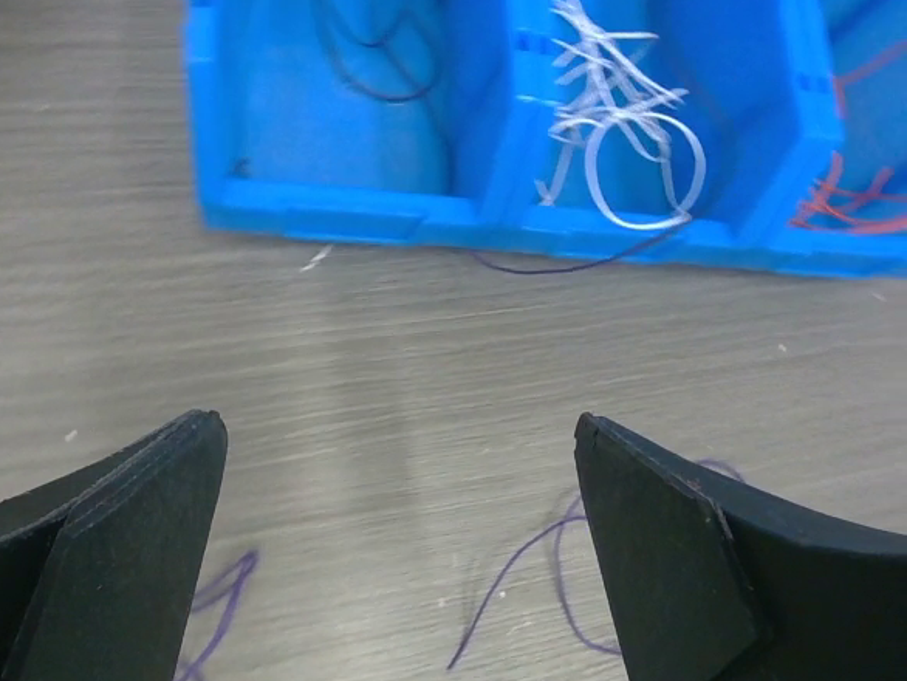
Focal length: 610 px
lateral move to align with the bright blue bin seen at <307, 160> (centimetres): left: 5.7
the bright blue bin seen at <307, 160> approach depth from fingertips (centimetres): 23.9
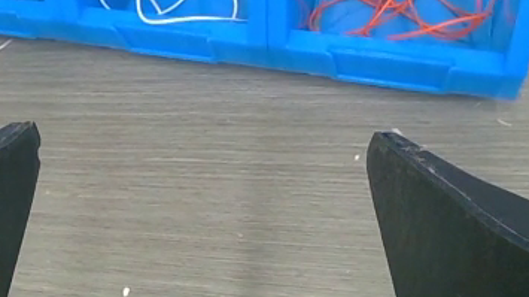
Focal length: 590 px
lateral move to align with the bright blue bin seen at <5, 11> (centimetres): left: 15.4
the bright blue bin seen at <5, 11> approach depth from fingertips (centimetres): 23.9
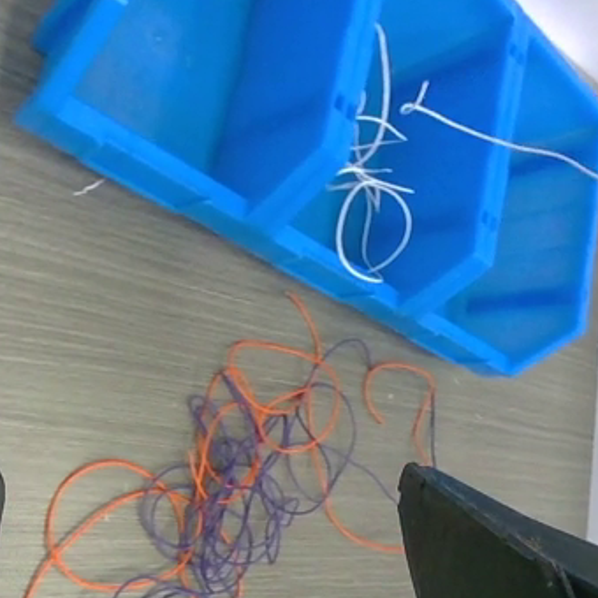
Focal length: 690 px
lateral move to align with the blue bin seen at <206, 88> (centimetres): right: 0.1
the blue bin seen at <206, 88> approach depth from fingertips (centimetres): 38.1
